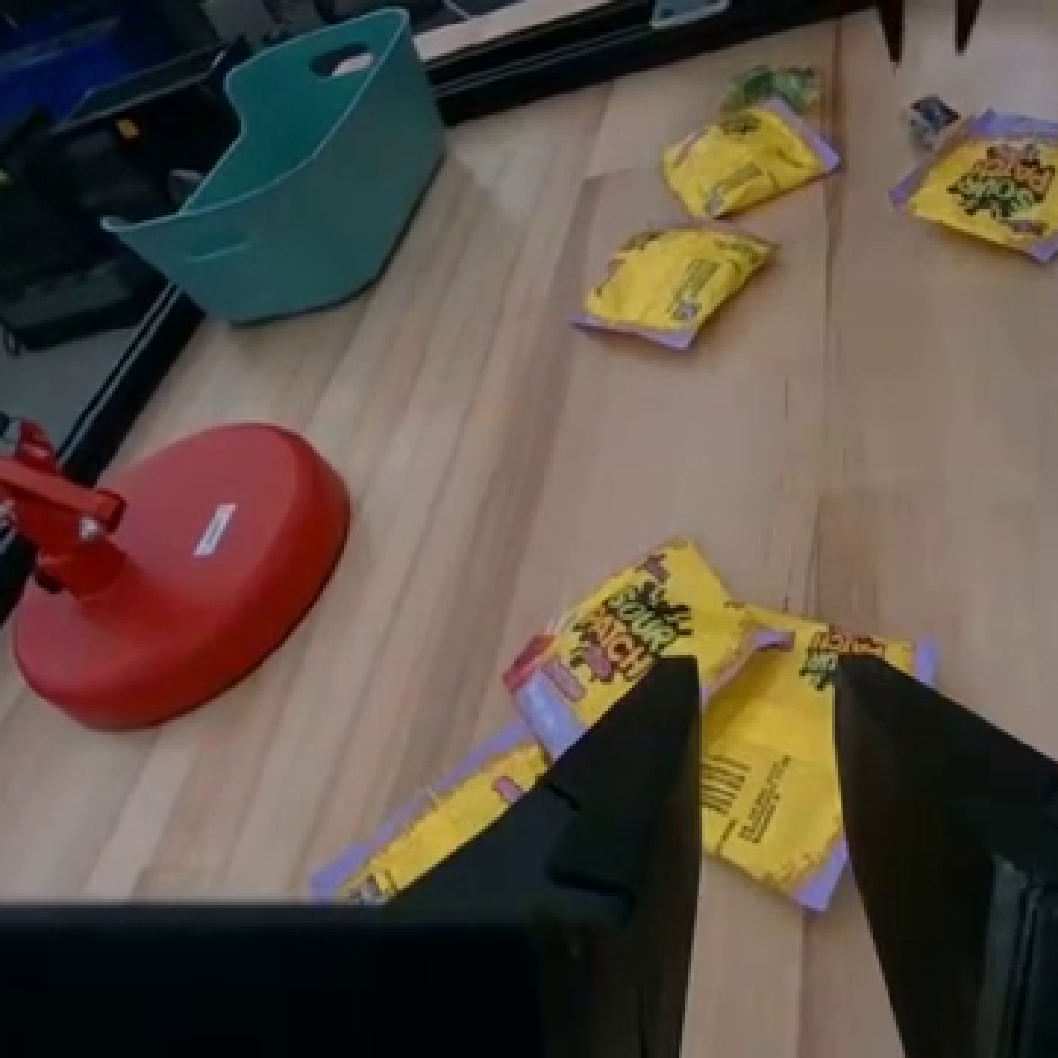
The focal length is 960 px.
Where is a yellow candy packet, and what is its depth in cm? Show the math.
Location: (756, 157)
Edge pixels: (673, 189), (811, 130)
Apparent size = √((811 − 673)² + (189 − 130)²) = 150 px
Physical size ≈ 7.4 cm
Distance = focal length × physical size / apparent size = 960 × 7.4 / 150 = 47.4 cm
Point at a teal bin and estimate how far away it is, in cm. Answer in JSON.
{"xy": [271, 248], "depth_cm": 49.8}
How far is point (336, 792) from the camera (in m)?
0.319
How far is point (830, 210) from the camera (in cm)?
43.7
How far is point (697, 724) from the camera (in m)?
0.090
